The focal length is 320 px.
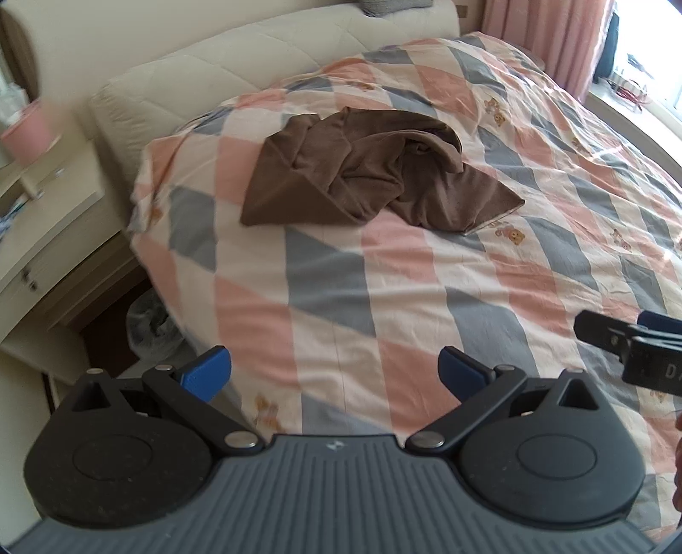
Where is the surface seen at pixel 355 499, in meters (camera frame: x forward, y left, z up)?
(0.045, -0.004, -0.039)

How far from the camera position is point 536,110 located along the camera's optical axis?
734 millimetres

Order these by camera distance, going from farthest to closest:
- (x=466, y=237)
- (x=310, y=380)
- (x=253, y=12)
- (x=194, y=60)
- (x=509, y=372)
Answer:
(x=253, y=12), (x=194, y=60), (x=466, y=237), (x=310, y=380), (x=509, y=372)

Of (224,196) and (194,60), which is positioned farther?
(194,60)

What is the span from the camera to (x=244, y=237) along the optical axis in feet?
1.660

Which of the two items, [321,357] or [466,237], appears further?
[466,237]

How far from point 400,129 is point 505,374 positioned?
0.575m

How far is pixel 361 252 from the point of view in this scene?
0.501 m

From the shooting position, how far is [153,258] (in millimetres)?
588

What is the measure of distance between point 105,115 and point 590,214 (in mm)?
1274

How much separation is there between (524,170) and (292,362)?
679mm

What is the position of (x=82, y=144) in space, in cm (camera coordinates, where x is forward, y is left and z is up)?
(66.4, 75.2, 38.5)

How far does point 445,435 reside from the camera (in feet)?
0.202

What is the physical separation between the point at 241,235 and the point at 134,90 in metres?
0.545

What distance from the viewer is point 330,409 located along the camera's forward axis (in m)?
0.406

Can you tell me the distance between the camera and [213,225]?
518 mm

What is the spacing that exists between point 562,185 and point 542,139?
163 mm

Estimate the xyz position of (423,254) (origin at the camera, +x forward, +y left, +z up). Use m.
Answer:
(0.520, -0.149, 0.031)

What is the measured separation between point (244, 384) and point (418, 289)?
30.6 centimetres

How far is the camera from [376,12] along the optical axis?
84.8 cm

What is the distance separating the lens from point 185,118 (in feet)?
2.221

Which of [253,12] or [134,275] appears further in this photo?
[134,275]

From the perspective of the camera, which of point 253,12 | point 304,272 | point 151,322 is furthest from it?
point 151,322
